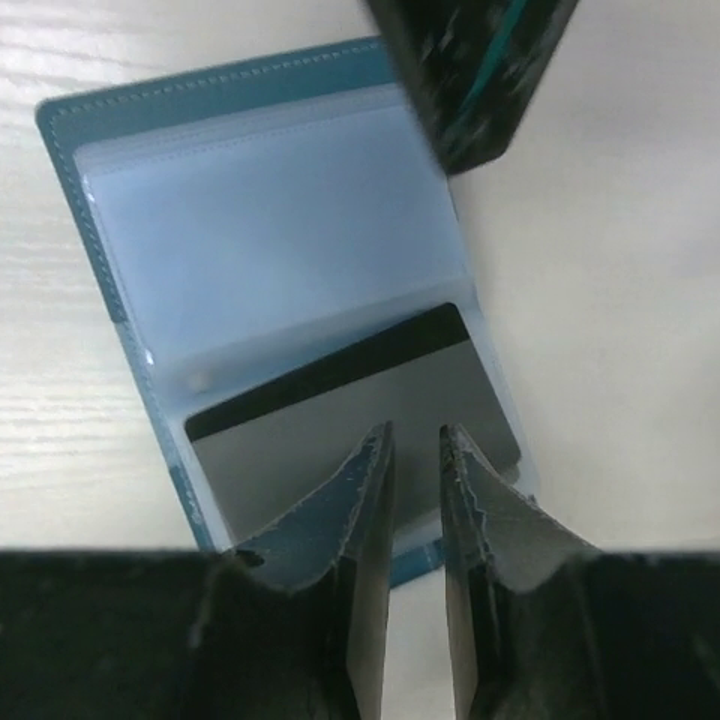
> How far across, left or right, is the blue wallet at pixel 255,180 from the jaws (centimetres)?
left by 4.3 centimetres
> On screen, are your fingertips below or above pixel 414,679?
above
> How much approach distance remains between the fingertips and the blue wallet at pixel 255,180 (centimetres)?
6.6 centimetres
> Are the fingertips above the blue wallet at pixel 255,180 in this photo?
no
